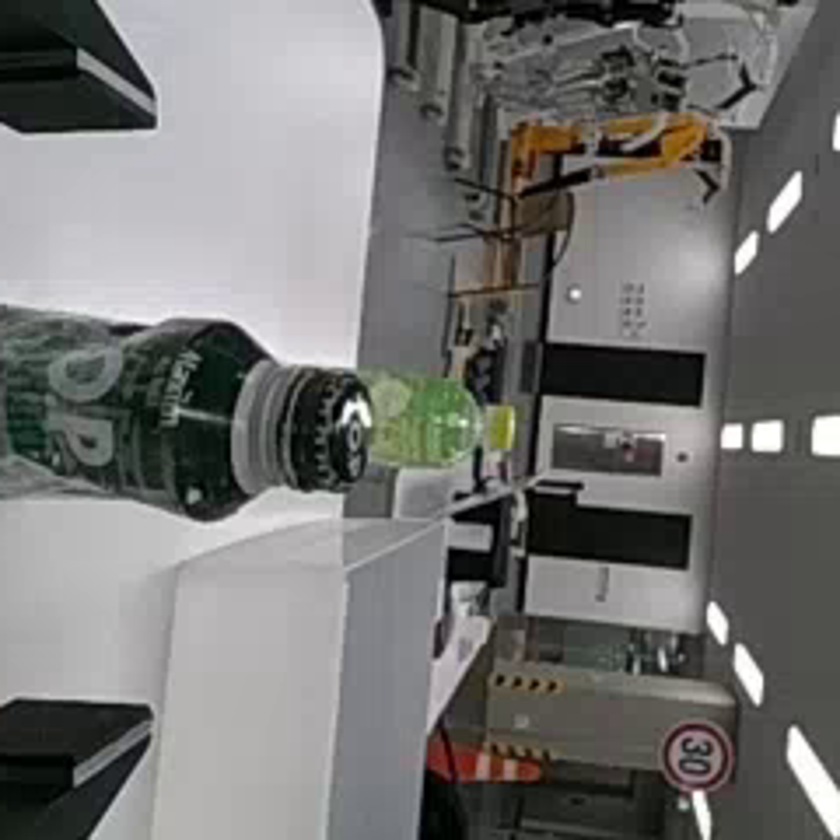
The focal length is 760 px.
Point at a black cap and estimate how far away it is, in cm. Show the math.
Pixel: (330, 414)
Opposite edges: (325, 486), (336, 371)
Size in pixels = sqrt((336 - 325)^2 + (486 - 371)^2) = 116 px
Actual size ≈ 3.5 cm
Distance = focal length * actual size / size in pixels = 760 * 3.5 / 116 = 22.9 cm
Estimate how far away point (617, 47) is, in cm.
399.6
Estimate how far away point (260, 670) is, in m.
0.389
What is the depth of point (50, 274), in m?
0.295
